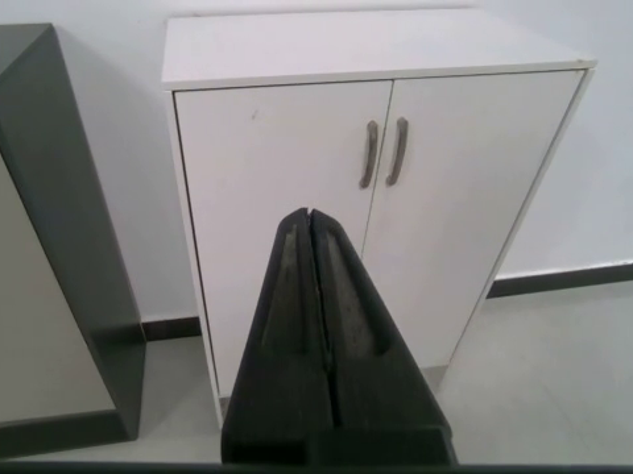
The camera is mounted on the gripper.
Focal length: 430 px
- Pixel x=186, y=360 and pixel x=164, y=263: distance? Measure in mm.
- approx 257 millimetres
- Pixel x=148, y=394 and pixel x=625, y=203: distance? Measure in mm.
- approx 1246 millimetres
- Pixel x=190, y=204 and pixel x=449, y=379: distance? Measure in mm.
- approx 790 millimetres
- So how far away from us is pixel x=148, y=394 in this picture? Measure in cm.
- Around 93.5 centimetres.
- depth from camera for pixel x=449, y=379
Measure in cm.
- Somewhere near 104.2 centimetres.
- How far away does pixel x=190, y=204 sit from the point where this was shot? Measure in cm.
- Roughly 53.0 centimetres from the viewpoint.
